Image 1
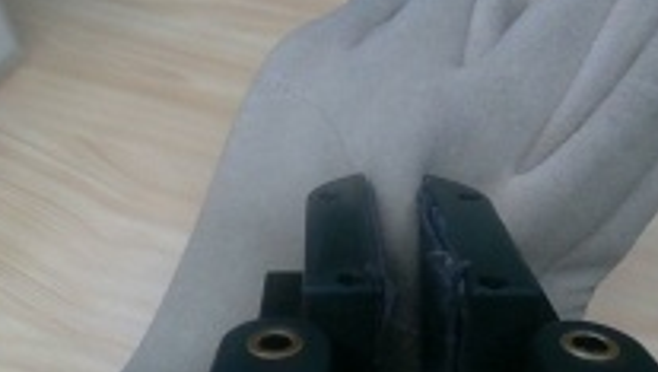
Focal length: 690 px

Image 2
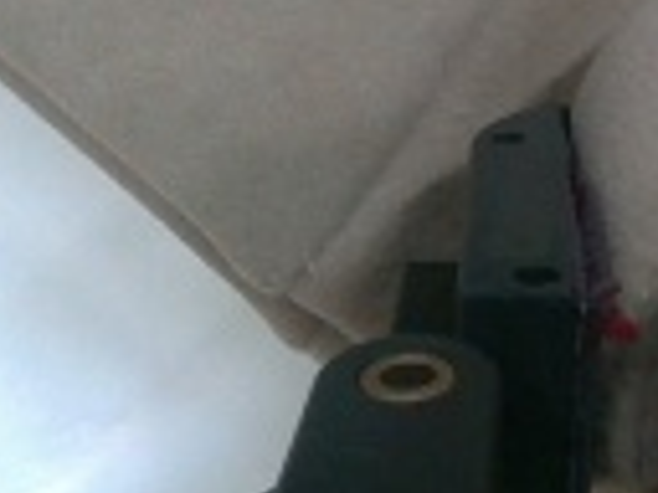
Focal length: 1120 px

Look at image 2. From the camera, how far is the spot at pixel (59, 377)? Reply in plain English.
In camera coordinates, the spot at pixel (59, 377) has a depth of 20.0 cm.
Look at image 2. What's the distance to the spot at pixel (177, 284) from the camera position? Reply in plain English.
The distance between the lens and the spot at pixel (177, 284) is 20.3 cm.
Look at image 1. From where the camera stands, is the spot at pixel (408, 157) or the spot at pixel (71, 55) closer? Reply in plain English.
Depth-wise, of the spot at pixel (408, 157) and the spot at pixel (71, 55), the nearer is the spot at pixel (408, 157).
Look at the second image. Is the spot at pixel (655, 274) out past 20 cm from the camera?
nope
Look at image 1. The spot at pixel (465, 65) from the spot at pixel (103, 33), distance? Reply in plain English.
The distance of the spot at pixel (465, 65) from the spot at pixel (103, 33) is about 31.8 cm.
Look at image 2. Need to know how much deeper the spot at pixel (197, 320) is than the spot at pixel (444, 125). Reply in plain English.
Compared with the spot at pixel (444, 125), the spot at pixel (197, 320) is farther from the lens by 7.1 cm.
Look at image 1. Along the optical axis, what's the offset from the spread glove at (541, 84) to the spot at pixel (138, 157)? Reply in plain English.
With the spread glove at (541, 84) set to zero depth, the spot at pixel (138, 157) sits at 20.8 cm.
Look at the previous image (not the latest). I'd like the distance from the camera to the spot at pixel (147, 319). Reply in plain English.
The distance between the lens and the spot at pixel (147, 319) is 26.8 cm.
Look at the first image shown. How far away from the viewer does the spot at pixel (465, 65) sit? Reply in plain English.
Looking through the camera, the spot at pixel (465, 65) is about 12.6 cm away.
